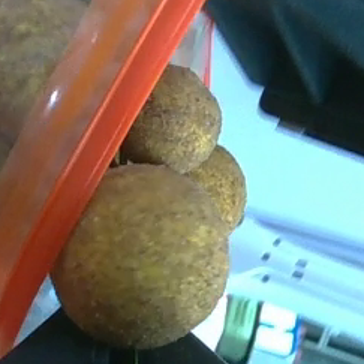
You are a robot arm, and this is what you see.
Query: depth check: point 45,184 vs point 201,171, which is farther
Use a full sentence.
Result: Depth comparison of point 45,184 and point 201,171: the farther is point 201,171.
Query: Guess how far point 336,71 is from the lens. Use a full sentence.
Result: In camera coordinates, point 336,71 has a depth of 0.184 m.
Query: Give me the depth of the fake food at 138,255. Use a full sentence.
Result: The z-distance from the camera to the fake food at 138,255 is 0.082 m.
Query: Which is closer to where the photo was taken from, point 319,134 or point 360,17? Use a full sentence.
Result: Out of point 319,134 and point 360,17, closest to the camera is point 360,17.
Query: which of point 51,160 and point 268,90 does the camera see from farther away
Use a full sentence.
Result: Measured from the camera, the farther of point 51,160 and point 268,90 is point 268,90.
